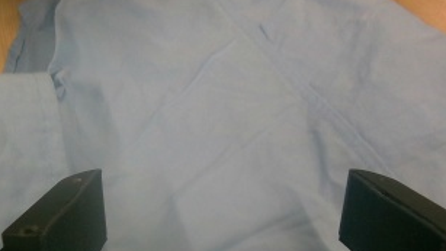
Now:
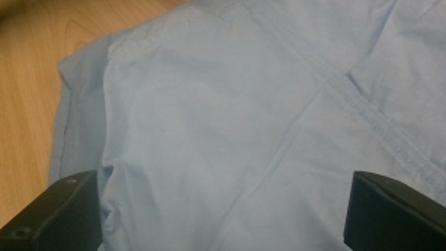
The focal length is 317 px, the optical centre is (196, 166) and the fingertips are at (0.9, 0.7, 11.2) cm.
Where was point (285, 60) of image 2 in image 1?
[213, 15]
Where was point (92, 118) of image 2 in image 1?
[41, 48]
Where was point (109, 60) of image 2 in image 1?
out of view
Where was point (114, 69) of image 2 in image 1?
[66, 6]
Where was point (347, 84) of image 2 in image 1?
[258, 34]
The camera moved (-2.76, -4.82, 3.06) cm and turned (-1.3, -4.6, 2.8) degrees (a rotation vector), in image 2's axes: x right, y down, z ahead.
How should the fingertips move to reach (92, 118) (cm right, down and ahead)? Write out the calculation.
Same point in image 1: (41, 48)
Lens distortion: small
Corrected for the turn = (41, 48) rotated by (1.3, 4.6, -2.8) degrees = (65, 51)
Parallax in y = 51 - 118 = -67 px
Pixels from centre = 51 - 166 = -115 px
Depth = (focal length × move down - pixels from centre × move ahead) / parallax = (317 × (-4.82) - (-115) × 3.06) / (-67) = (-1527.94 - (-351.9)) / (-67) = -1176.04 / (-67) = 17.6 cm
Right of the camera = (x - centre x) × depth / focal length = (92 - 196) × 17.6 / 317 = -5.8 cm
Down from the camera = (y - centre y) × depth / focal length = (118 - 166) × 17.6 / 317 = -2.7 cm
From the fingertips = (right, down, depth) - fingertips = (-5.8, -2.7, 17.6) - (0.9, 0.7, 11.2) = (-6.7, -3.4, 6.4) cm
Between the fingers? no
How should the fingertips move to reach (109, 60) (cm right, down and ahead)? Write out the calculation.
Same point in image 1: out of view, so can't triangulate
Depth by eye ≈ 18.5 cm
Right of the camera = (x - centre x) × depth / focal length = (109 - 196) × 18.5 / 317 = -5.1 cm
Down from the camera = (y - centre y) × depth / focal length = (60 - 166) × 18.5 / 317 = -6.2 cm
From the fingertips = (right, down, depth) - fingertips = (-5.1, -6.2, 18.5) - (0.9, 0.7, 11.2) = (-6.0, -6.9, 7.3) cm
Between the fingers? no
